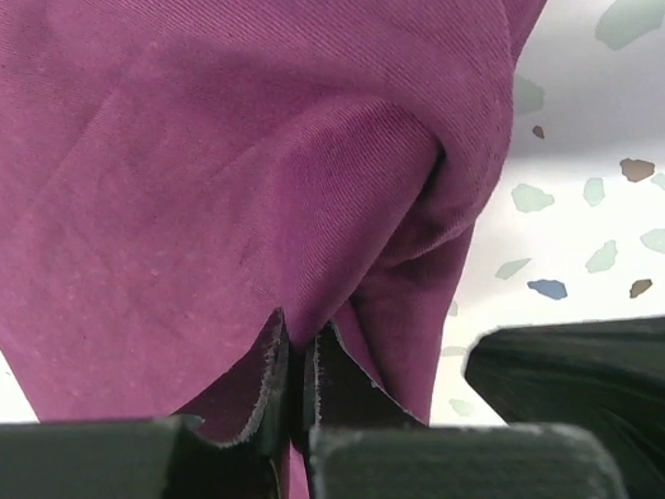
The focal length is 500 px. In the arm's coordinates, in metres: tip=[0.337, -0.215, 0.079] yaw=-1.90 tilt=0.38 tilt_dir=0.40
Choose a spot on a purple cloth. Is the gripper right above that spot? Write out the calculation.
Purple cloth: pixel (194, 127)
Spot straight below the gripper: (307, 312)
Gap right in the image ≈ -0.030 m
Gap up in the image ≈ 0.055 m
Image right, in the arm's axes = (cos(yaw), sin(yaw)) = (cos(-1.90), sin(-1.90)) = (-0.323, -0.946)
Image up, in the arm's axes = (-sin(yaw), cos(yaw)) = (0.946, -0.323)
Move = gap right · image right + gap up · image up = -0.030 · (-0.323, -0.946) + 0.055 · (0.946, -0.323) = (0.062, 0.011) m
Target = tip + move = (0.337, -0.215) + (0.062, 0.011) = (0.399, -0.204) m
Distance to move = √(0.062² + 0.011²) = 0.063 m
Lined up (within 0.02 m)? 0.063 ≥ 0.02, so no
